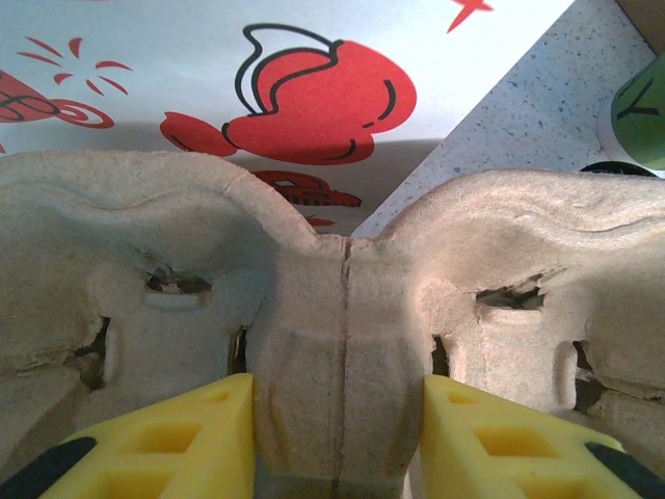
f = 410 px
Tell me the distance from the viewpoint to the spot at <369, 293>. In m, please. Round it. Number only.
0.09

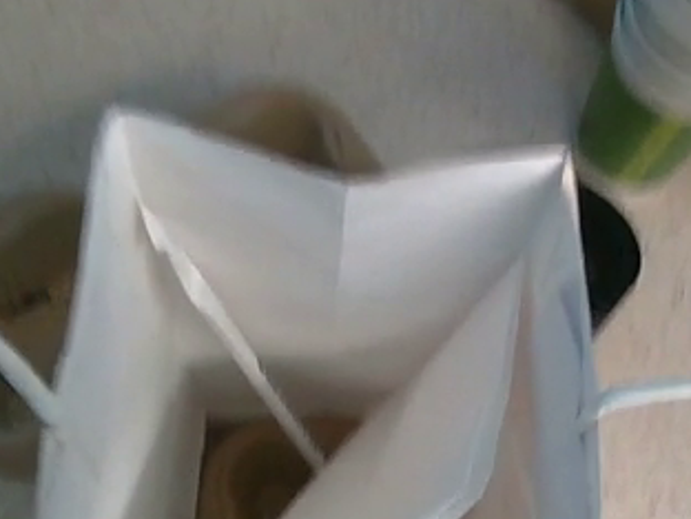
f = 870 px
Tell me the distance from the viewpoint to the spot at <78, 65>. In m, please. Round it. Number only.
0.54

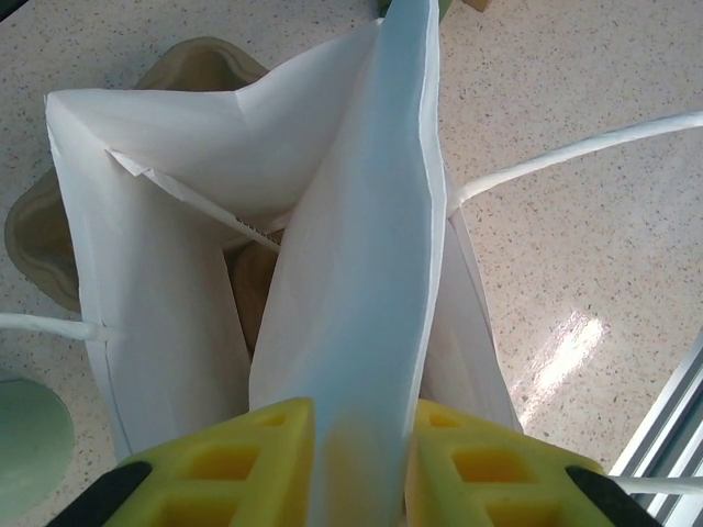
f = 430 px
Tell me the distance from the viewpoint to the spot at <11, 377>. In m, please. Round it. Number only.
0.35

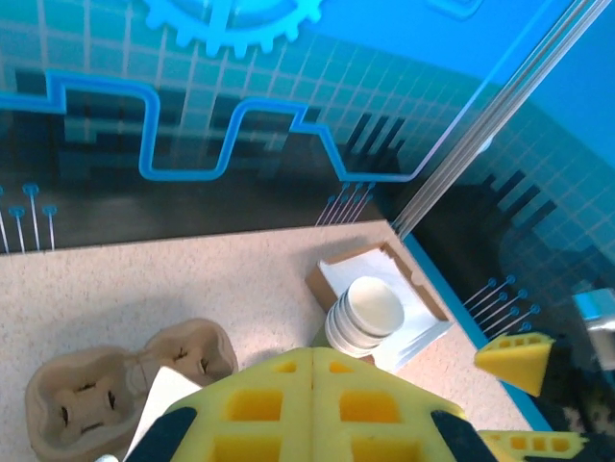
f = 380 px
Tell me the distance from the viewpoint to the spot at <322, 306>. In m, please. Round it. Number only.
0.71

